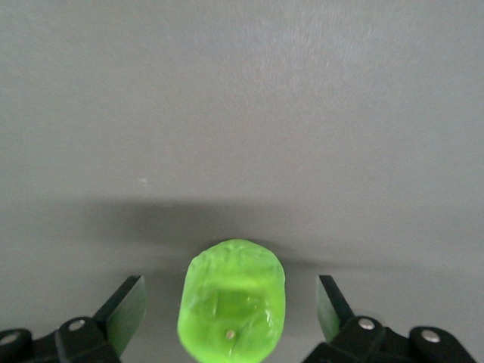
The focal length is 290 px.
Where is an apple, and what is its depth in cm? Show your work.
Pixel: (232, 303)
Opposite edges: (181, 300), (285, 300)
Apparent span = 285 - 181 = 104 px
Real span ≈ 5.7 cm
Depth = focal length · real span / apparent span = 290 · 5.7 / 104 = 15.9 cm
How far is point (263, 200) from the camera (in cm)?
20.7
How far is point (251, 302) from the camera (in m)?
0.15
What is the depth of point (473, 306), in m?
0.22
